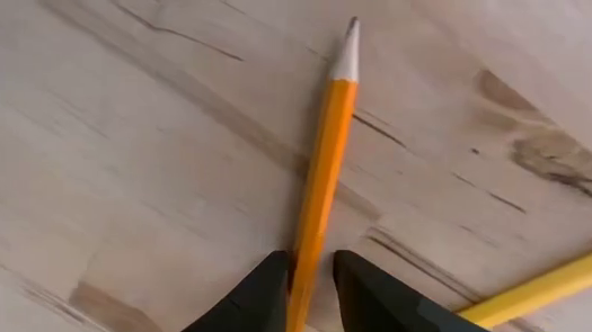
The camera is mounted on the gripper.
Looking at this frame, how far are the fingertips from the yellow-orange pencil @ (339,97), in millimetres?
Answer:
49 mm
